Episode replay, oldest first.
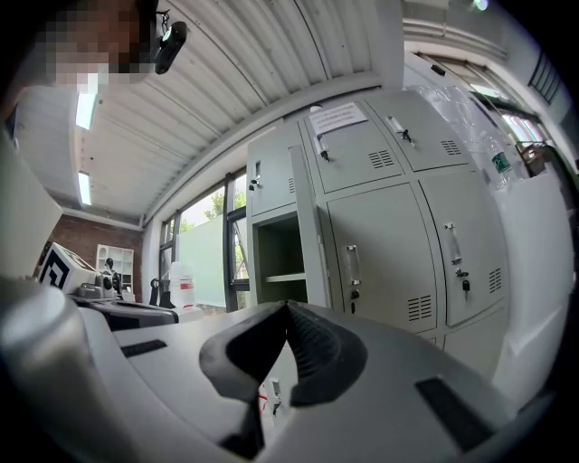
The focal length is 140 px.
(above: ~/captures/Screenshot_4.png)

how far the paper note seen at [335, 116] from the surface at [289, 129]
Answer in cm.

20.9 cm.

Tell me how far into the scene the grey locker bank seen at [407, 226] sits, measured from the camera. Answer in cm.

29.7 cm.

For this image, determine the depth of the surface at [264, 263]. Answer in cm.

53.1 cm.

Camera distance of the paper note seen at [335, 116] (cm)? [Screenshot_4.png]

45.4 cm.

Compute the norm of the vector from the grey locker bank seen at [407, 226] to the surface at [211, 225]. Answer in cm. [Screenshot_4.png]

211.0 cm.

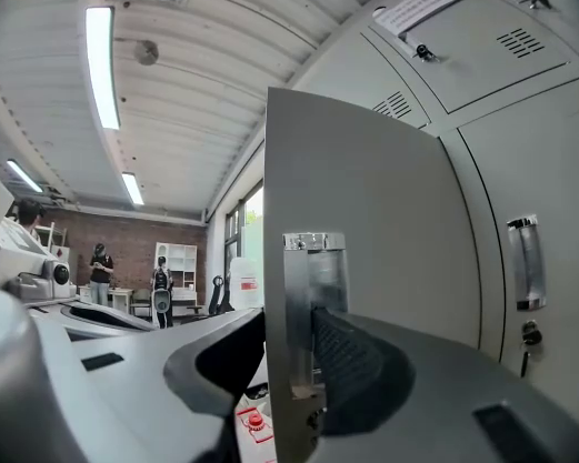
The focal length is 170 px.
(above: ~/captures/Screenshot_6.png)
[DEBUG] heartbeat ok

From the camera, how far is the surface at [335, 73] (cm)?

35.8 cm.

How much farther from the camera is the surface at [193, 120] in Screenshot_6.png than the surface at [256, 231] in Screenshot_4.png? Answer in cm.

103.2 cm.

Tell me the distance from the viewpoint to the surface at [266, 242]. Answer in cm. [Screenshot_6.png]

10.3 cm.

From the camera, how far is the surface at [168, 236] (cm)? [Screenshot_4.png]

254.1 cm.

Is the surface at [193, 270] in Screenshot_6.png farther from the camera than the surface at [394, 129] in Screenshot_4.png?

Yes.

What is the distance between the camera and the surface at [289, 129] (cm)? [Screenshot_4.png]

54.2 cm.

